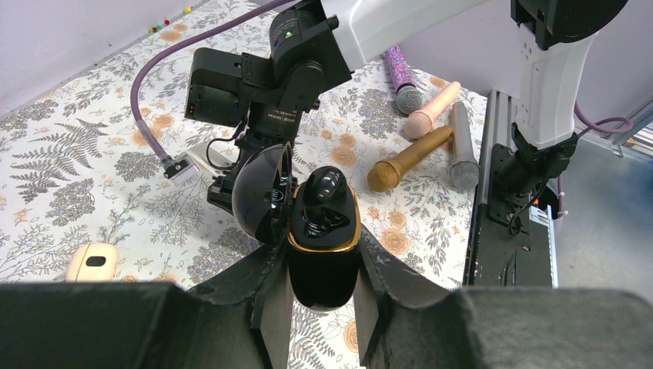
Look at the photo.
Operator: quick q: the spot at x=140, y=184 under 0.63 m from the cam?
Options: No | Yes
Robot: Yes
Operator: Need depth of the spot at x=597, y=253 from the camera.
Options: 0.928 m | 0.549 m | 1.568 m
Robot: 0.549 m
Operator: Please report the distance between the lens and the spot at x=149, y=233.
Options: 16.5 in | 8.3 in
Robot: 16.5 in
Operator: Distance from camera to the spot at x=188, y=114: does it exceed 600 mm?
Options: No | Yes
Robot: No
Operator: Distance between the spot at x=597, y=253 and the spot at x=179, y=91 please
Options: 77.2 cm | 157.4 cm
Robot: 77.2 cm
